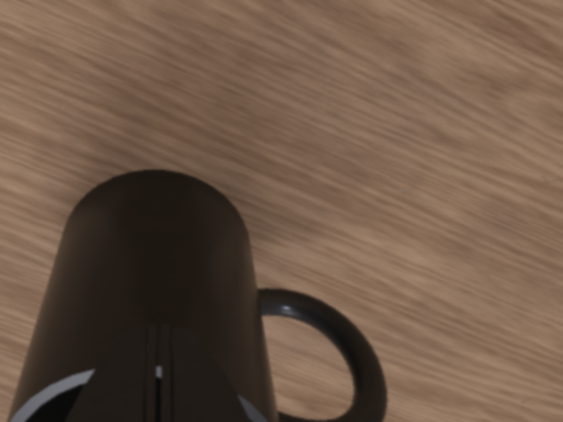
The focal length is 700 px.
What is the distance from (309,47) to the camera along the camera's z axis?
23.3 cm

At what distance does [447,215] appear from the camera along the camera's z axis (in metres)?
0.272

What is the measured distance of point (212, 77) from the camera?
234 mm

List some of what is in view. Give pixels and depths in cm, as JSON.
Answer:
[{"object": "mug", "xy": [182, 280], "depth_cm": 19.2}]

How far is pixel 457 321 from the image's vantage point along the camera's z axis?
29.7 cm

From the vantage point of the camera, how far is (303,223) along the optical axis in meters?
0.266

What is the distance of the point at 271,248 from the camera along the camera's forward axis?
0.270 metres

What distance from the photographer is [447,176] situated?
264mm
